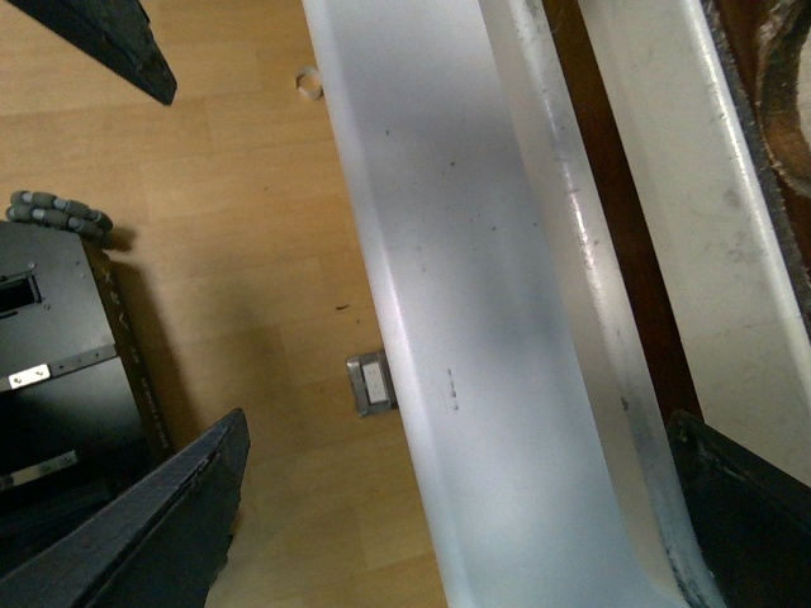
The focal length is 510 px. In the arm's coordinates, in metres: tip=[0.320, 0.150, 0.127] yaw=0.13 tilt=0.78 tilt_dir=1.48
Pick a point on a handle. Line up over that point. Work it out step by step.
Handle: at (569, 190)
Where the gripper would land: (353, 426)
Gap right in the image ≈ 0.021 m
Gap up in the image ≈ 0.046 m
Image right, in the arm's axes = (cos(yaw), sin(yaw)) = (cos(0.13), sin(0.13)) = (0.992, 0.130)
Image up, in the arm's axes = (-sin(yaw), cos(yaw)) = (-0.130, 0.992)
Move = gap right × image right + gap up × image up = 0.021 × (0.992, 0.130) + 0.046 × (-0.130, 0.992) = (0.015, 0.048) m
Target = tip + move = (0.320, 0.150) + (0.015, 0.048) = (0.335, 0.198) m
Length of the move = √(0.015² + 0.048²) = 0.050 m
Lined up already (within 0.02 m)? 0.050 ≥ 0.02, so no
